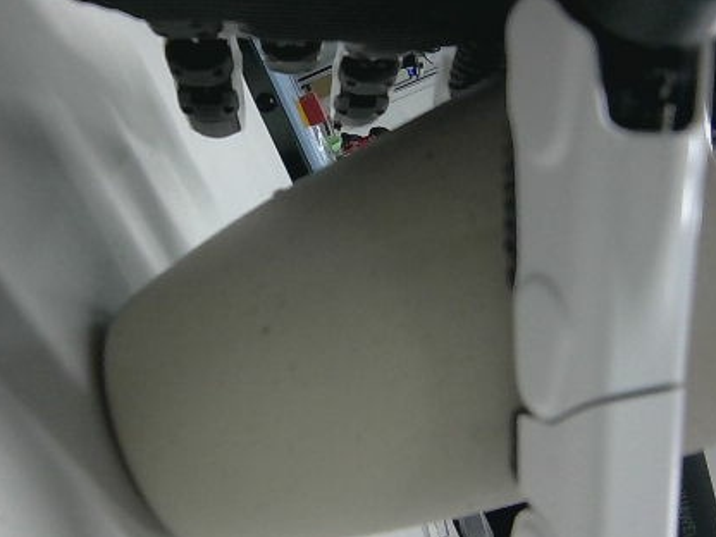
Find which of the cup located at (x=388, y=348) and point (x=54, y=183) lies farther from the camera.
point (x=54, y=183)

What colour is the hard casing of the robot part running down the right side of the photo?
The casing is white.

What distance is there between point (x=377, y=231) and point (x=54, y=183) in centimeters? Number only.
8.1

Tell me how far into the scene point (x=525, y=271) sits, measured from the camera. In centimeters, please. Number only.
9.3

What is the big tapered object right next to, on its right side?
A robot finger or hand part

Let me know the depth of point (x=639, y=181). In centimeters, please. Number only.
8.0

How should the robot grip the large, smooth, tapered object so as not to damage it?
Gently, around its sides

